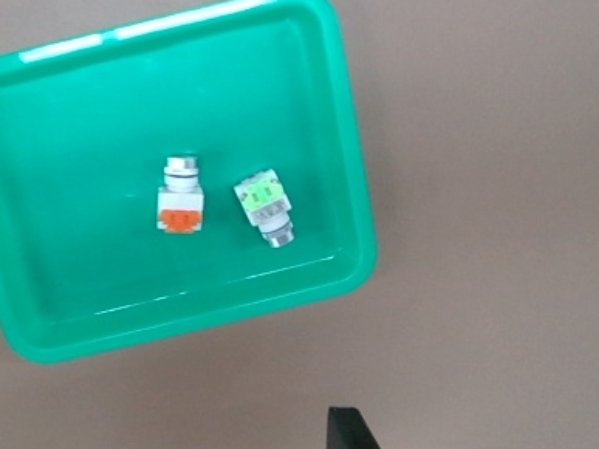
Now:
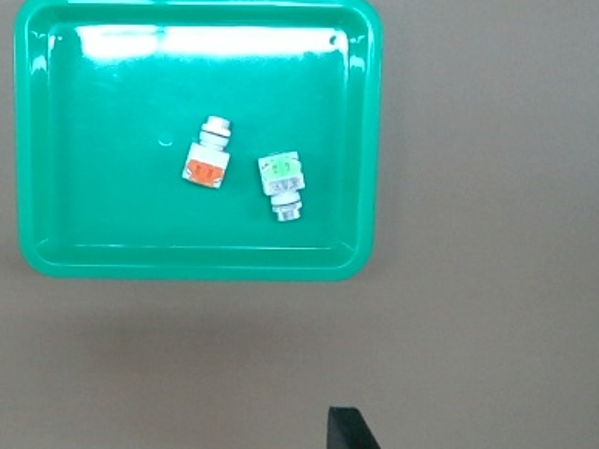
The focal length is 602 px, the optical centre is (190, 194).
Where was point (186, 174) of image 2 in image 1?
[161, 225]
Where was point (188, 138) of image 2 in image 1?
[153, 183]
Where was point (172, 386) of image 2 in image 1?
[203, 430]
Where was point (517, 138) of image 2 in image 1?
[507, 92]
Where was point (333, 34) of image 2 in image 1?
[284, 30]
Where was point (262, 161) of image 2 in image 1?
[239, 191]
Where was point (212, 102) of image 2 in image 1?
[169, 138]
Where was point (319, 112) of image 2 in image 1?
[288, 118]
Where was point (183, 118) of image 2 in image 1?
[142, 162]
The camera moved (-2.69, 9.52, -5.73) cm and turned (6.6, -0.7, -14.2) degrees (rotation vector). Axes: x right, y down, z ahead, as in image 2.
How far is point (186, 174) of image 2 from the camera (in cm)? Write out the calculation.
Match in image 1: (161, 225)
Lens distortion: small
Without the rotation = (161, 225) rotated by (-6.6, 0.7, 14.2) degrees = (153, 287)
Shift in y = 287 − 174 = 113 px
Pixels from centre = 287 − 194 = 93 px
Depth = (focal length × move down − pixels from centre × move ahead) / shift = (602 × 9.52 − 93 × (-5.73)) / 113 = (5731.04 − (-532.89)) / 113 = 6263.93 / 113 = 55.4 cm
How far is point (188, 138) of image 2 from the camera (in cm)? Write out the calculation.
Match in image 1: (153, 183)
Lens distortion: small
Without the rotation = (153, 183) rotated by (-6.6, 0.7, 14.2) degrees = (155, 244)
Shift in y = 244 − 138 = 106 px
Pixels from centre = 244 − 194 = 50 px
Depth = (focal length × move down − pixels from centre × move ahead) / shift = (602 × 9.52 − 50 × (-5.73)) / 106 = (5731.04 − (-286.5)) / 106 = 6017.54 / 106 = 56.8 cm
